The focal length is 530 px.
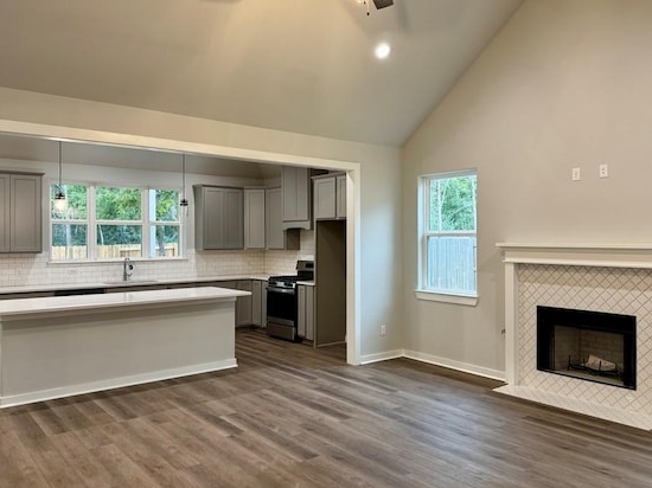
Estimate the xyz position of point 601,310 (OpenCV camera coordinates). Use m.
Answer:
(2.45, 0.60, 4.67)

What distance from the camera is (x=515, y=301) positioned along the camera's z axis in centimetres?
532

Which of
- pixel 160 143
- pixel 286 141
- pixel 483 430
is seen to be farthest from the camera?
pixel 286 141

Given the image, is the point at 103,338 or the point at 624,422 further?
the point at 103,338

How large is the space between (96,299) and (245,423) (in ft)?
7.36

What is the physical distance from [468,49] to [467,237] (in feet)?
6.71

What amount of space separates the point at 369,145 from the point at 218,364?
3.14 m

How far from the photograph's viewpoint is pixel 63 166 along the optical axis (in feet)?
24.1

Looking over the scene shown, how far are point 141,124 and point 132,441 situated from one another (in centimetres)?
268

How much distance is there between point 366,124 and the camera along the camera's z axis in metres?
6.04

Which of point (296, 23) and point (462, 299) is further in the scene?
point (462, 299)

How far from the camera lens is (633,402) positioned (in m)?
4.46

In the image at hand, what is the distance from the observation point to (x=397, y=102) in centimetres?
587

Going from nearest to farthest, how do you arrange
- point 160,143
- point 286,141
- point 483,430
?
point 483,430, point 160,143, point 286,141

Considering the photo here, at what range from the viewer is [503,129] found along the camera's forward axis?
5488 millimetres

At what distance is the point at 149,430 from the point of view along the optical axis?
415cm

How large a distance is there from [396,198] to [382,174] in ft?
1.20

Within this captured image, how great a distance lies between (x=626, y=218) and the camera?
4.54m

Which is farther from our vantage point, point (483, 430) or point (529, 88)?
point (529, 88)

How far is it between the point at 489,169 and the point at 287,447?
3.54 metres

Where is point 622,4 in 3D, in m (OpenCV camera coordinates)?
(2.58, -2.08, 4.51)

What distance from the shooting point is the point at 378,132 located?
6.23m

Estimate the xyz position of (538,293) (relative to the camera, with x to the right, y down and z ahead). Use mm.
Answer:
(2092, 483, 5162)
